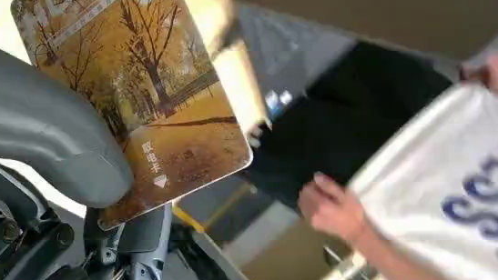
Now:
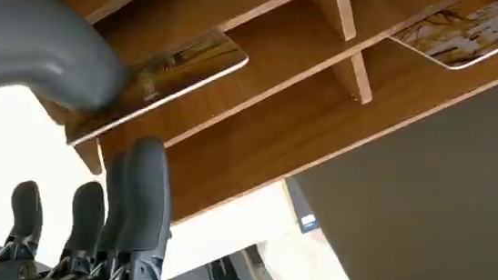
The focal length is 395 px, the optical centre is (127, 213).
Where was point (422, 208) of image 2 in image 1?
out of view
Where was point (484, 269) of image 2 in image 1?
out of view
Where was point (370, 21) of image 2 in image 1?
out of view
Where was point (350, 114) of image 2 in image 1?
out of view
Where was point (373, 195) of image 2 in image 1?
out of view
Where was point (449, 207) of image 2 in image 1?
out of view
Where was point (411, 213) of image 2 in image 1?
out of view
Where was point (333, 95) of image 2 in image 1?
out of view
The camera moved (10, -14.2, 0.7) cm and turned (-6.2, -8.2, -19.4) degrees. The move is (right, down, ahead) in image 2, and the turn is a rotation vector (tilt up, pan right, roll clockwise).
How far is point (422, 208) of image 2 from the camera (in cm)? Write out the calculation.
Match in image 1: out of view, so can't triangulate
Depth ≈ 25.0 cm
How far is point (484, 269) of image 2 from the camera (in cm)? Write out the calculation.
Match in image 1: out of view, so can't triangulate
Depth ≈ 21.4 cm
